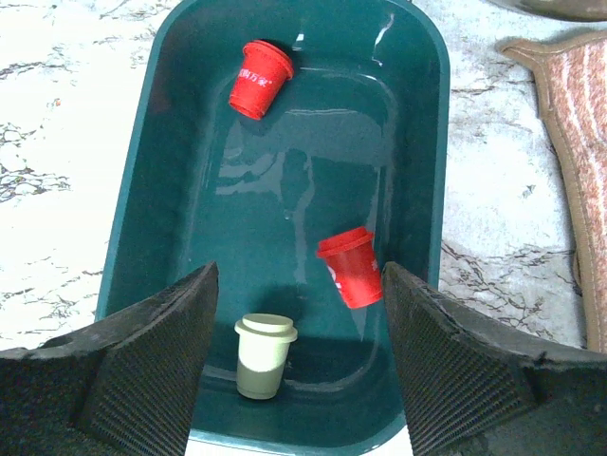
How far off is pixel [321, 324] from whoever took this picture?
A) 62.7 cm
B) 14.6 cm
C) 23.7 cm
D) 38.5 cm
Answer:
C
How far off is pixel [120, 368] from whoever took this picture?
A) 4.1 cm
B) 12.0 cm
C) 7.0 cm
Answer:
C
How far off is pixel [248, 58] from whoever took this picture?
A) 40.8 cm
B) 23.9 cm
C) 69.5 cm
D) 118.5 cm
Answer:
B
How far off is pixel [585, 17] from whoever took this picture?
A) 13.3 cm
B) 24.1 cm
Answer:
B
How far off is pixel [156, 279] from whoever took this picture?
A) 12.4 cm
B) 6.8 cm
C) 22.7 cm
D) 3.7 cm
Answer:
C
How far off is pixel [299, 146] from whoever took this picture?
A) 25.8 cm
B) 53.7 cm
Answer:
A
